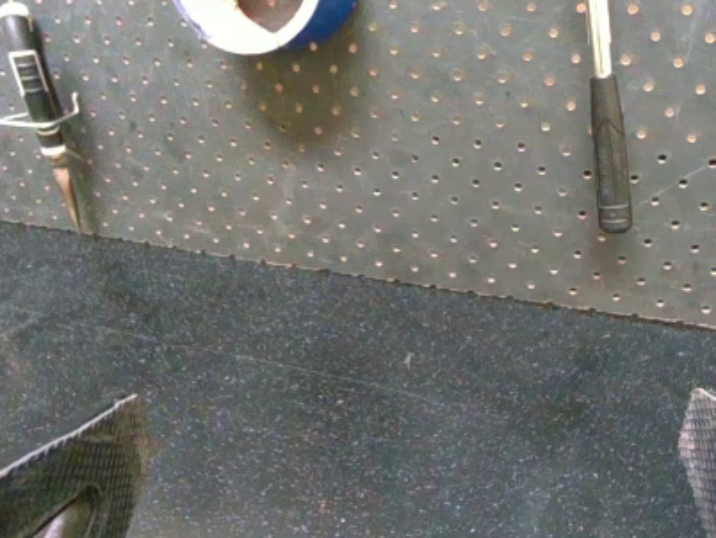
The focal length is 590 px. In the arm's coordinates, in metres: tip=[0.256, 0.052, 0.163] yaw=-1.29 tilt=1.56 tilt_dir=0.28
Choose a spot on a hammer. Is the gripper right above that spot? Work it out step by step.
Hammer: at (606, 75)
Going straight down, the gripper lands: below the image
Error right in the image ≈ 0.095 m
Error up in the image ≈ 0.234 m
Image right, in the arm's axes = (cos(yaw), sin(yaw)) = (cos(-1.29), sin(-1.29)) = (0.277, -0.961)
Image up, in the arm's axes = (-sin(yaw), cos(yaw)) = (0.961, 0.277)
Move = error right × image right + error up × image up = 0.095 × (0.277, -0.961) + 0.234 × (0.961, 0.277) = (0.251, -0.026) m
Goal = tip + move = (0.256, 0.052) + (0.251, -0.026) = (0.507, 0.026) m
Distance to move = √(0.251² + (-0.026)²) = 0.252 m
Lined up (within 0.02 m)? 0.252 ≥ 0.02, so no
